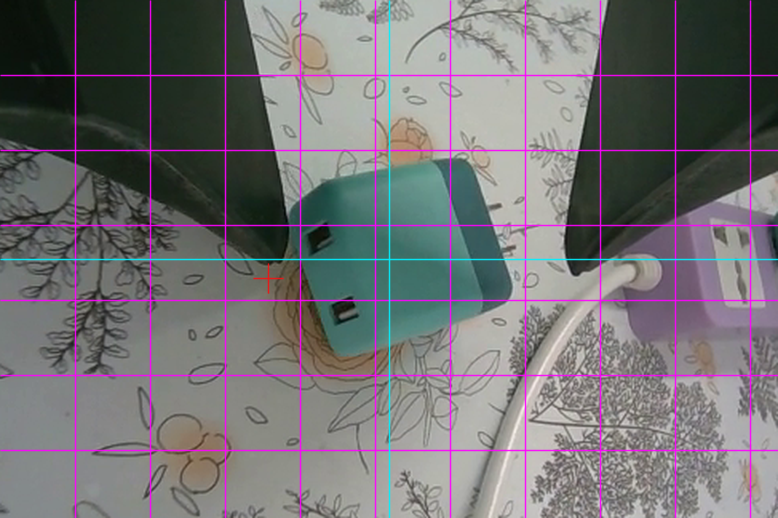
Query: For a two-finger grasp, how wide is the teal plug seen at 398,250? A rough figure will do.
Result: ~5 centimeters
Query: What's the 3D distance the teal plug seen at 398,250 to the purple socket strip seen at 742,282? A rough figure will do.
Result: ~16 centimeters
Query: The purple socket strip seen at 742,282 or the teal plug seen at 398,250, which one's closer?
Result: the teal plug
